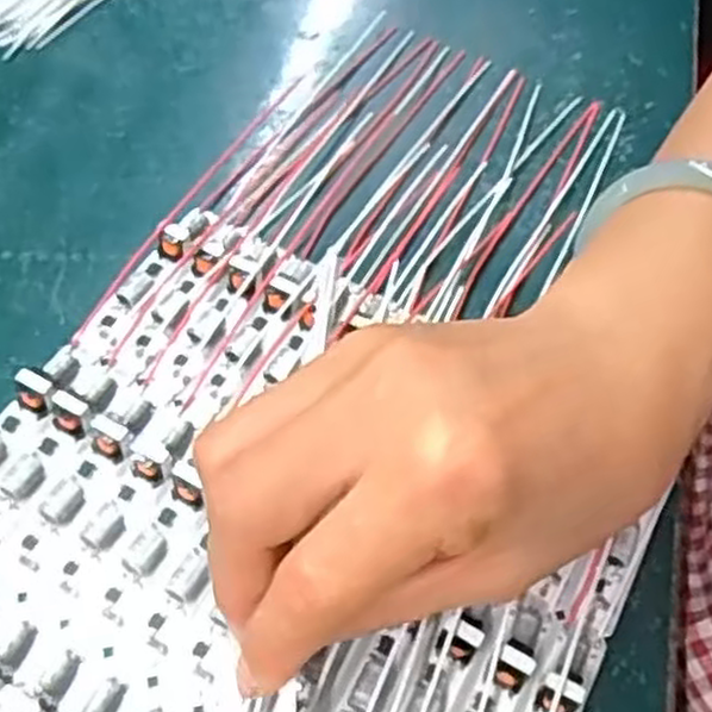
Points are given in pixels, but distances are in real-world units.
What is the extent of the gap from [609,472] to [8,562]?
0.553 ft

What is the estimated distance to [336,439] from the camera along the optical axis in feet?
0.66

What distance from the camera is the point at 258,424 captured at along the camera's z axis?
0.714ft

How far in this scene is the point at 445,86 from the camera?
1.283 ft

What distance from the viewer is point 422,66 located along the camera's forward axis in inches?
15.63

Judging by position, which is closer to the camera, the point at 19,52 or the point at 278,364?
the point at 278,364

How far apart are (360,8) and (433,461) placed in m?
0.29

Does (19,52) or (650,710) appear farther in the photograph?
(19,52)

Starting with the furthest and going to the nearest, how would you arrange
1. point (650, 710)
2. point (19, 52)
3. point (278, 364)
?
point (19, 52), point (278, 364), point (650, 710)

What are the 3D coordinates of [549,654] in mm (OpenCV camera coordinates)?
(55, 85, 258)

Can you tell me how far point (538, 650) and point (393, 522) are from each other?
3.87 inches

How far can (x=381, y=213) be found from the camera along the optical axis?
0.34 metres

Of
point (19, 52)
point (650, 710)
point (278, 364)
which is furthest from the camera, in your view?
point (19, 52)

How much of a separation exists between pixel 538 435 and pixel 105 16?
1.011ft

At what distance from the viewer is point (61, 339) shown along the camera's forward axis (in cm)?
30.4

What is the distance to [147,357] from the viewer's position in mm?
299

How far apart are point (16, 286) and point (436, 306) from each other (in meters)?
0.15

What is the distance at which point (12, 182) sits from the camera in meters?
0.34

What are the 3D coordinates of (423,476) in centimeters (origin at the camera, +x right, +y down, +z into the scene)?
(1.3, 2.4, 18.2)

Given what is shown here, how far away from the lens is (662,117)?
38.9 cm

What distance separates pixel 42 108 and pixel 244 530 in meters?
0.23

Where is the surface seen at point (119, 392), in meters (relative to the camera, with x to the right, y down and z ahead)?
(-0.077, 0.012, 0.290)
